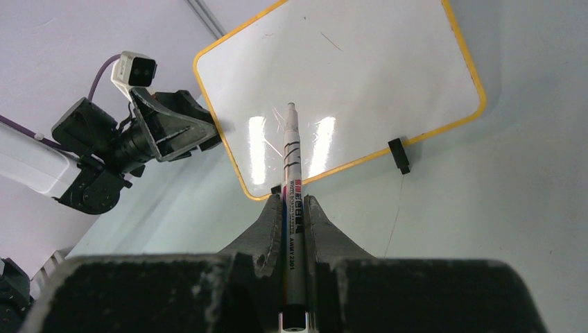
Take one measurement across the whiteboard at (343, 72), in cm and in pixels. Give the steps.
Physical size ≈ 29.5 cm
Edges: (216, 122), (458, 29)
Apparent size = √((458 − 216)² + (122 − 29)²) = 259 px
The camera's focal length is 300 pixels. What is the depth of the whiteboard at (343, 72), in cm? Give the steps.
Depth = focal length × physical size / apparent size = 300 × 29.5 / 259 = 34.2 cm
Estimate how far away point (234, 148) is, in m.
0.39
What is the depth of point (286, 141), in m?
0.15
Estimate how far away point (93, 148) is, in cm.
40.1
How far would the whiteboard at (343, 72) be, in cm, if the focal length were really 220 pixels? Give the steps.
Depth = focal length × physical size / apparent size = 220 × 29.5 / 259 = 25.1 cm
